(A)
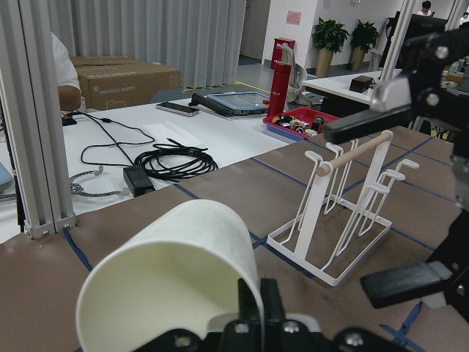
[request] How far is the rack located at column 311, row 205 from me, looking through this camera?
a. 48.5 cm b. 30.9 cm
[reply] a
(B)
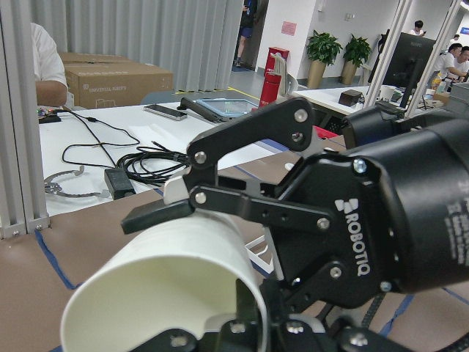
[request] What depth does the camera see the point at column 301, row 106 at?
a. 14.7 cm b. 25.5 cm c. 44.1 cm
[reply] a
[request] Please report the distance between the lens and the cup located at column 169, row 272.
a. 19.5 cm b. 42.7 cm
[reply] a
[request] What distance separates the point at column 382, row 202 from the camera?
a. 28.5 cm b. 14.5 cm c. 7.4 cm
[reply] b
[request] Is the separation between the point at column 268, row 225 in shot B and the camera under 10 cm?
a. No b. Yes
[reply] a
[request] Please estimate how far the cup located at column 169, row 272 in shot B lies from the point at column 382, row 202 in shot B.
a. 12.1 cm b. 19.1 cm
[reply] a
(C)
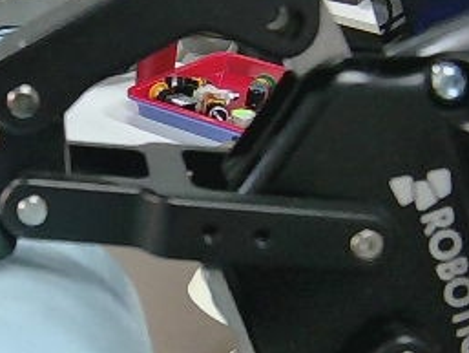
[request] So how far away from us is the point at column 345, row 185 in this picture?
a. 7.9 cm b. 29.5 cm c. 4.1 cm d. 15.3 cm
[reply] d
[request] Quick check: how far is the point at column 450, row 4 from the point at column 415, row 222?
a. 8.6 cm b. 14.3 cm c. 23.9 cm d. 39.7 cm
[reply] a
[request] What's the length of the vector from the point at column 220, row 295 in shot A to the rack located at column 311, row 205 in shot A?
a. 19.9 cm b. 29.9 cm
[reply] b
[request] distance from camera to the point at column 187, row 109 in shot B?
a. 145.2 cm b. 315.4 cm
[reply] a
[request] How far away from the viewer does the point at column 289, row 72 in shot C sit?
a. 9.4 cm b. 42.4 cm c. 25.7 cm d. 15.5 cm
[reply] d
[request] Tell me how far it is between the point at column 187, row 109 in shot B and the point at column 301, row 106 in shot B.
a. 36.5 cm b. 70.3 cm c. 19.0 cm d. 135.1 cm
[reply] d
